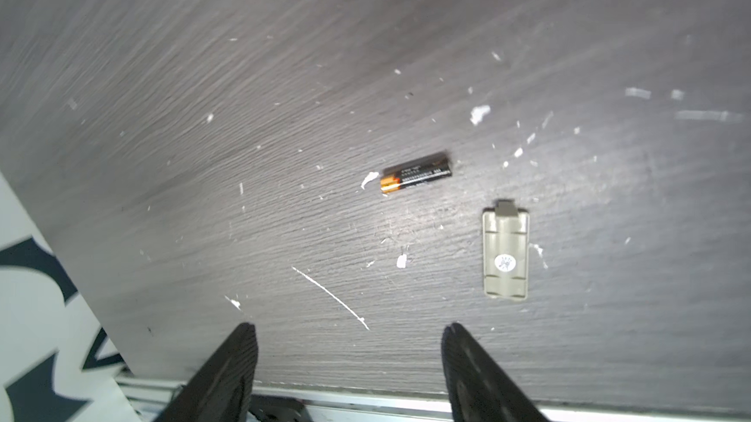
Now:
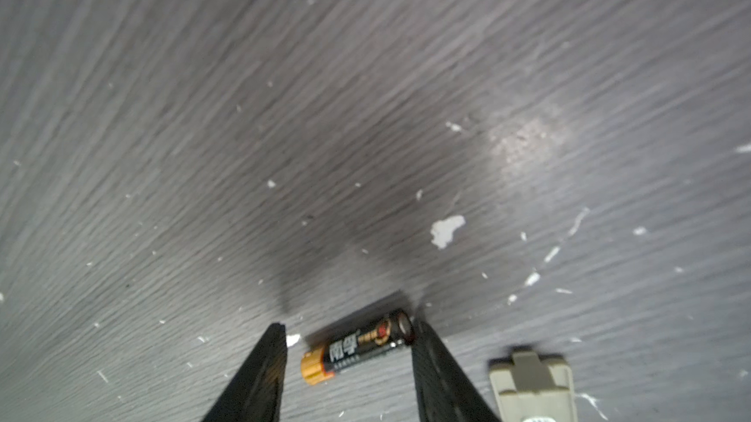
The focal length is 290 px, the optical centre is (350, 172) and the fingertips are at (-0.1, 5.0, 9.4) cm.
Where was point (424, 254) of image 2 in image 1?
[464, 126]
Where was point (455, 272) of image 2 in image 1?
[478, 141]
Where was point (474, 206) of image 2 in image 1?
[496, 101]
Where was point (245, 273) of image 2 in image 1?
[362, 124]
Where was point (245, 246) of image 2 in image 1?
[370, 106]
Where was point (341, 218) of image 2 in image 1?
[426, 97]
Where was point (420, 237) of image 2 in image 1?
[465, 115]
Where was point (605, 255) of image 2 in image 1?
[559, 142]
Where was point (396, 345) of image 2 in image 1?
[444, 174]
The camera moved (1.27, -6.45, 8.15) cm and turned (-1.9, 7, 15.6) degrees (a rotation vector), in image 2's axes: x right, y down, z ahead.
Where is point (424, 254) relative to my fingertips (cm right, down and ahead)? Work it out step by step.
Same point in image 1: (464, 126)
Lens distortion: small
With the camera's turn undone = (464, 126) rotated by (1.9, -7, -15.6) degrees = (409, 95)
Disparity in y = 95 - 254 = -159 px
Pixels from centre = 95 - 172 = -77 px
Depth = (focal length × move down - pixels from centre × move ahead) / disparity = (290 × (-6.45) - (-77) × 8.15) / (-159) = (-1870.5 - (-627.55)) / (-159) = -1242.95 / (-159) = 7.8 cm
Right of the camera = (x - centre x) × depth / focal length = (424 - 350) × 7.8 / 290 = 2.0 cm
Down from the camera = (y - centre y) × depth / focal length = (254 - 172) × 7.8 / 290 = 2.2 cm
Offset = (right, down, depth) - fingertips = (2.0, 2.2, 7.8) - (-0.1, 5.0, 9.4) = (2.1, -2.8, -1.6) cm
Would the fingertips close on that exact spot? no
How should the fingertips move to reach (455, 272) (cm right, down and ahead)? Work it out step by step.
Same point in image 1: (478, 141)
Lens distortion: small
With the camera's turn undone = (478, 141) rotated by (1.9, -7, -15.6) degrees = (425, 105)
Disparity in y = 105 - 272 = -167 px
Pixels from centre = 105 - 172 = -67 px
Depth = (focal length × move down - pixels from centre × move ahead) / disparity = (290 × (-6.45) - (-67) × 8.15) / (-167) = (-1870.5 - (-546.05)) / (-167) = -1324.45 / (-167) = 7.9 cm
Right of the camera = (x - centre x) × depth / focal length = (455 - 350) × 7.9 / 290 = 2.9 cm
Down from the camera = (y - centre y) × depth / focal length = (272 - 172) × 7.9 / 290 = 2.7 cm
Offset = (right, down, depth) - fingertips = (2.9, 2.7, 7.9) - (-0.1, 5.0, 9.4) = (3.0, -2.3, -1.5) cm
Would the fingertips close on that exact spot? no
